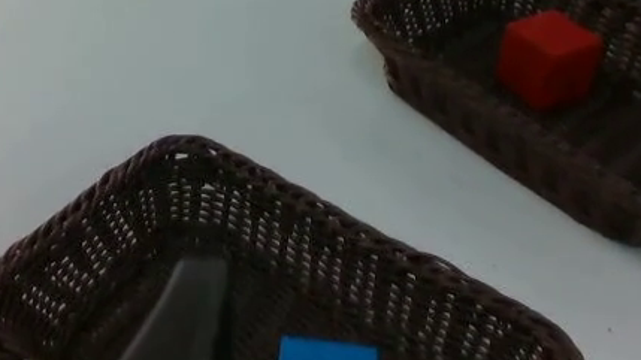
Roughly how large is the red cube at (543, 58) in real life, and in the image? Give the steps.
True size ≈ 7.4 cm
Edge pixels: (505, 34), (590, 87)
Size in pixels = sqrt((590 - 505)^2 + (87 - 34)^2) = 100 px
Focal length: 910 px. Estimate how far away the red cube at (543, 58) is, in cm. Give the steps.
Distance = focal length * true size / size in pixels = 910 * 7.4 / 100 = 67.3 cm
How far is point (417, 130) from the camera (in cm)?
68.8
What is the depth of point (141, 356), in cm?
8.6
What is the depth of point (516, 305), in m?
0.481
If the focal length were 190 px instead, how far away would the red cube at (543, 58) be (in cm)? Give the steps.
Distance = focal length * true size / size in pixels = 190 * 7.4 / 100 = 14.1 cm
